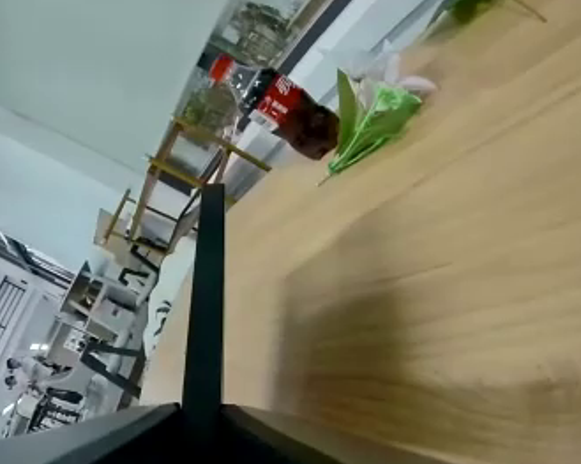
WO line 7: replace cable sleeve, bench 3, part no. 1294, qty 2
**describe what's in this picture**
A tilted view over a light wood surface with a red-capped bottle of dark drink and a white flower with green leaves near the far edge, a black gripper part in the foreground, and a room with wooden frames and shelving behind.

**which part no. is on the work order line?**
1294

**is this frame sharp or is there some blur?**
somewhat soft and blurry

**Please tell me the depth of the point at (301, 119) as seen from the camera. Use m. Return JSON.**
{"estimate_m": 0.30}

